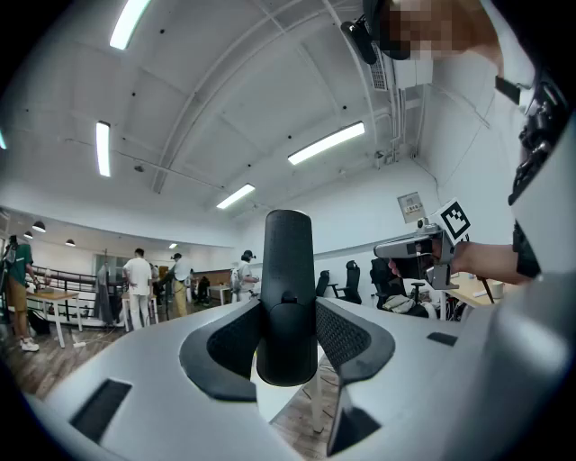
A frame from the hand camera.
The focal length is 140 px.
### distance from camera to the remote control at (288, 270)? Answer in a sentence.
From the lens, the remote control at (288, 270) is about 11.0 centimetres away.

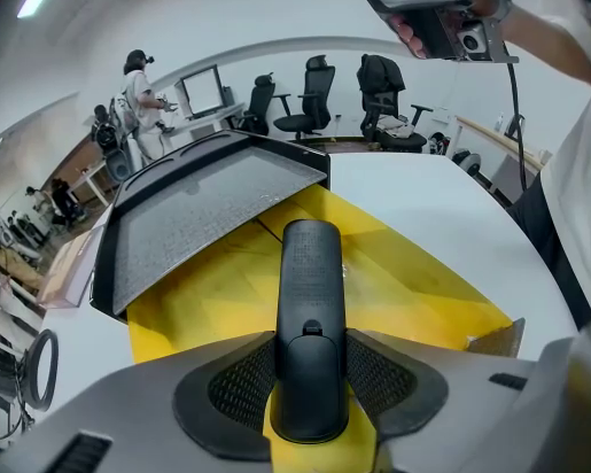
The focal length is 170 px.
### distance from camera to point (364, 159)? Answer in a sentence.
From the lens, point (364, 159) is about 29.8 centimetres away.

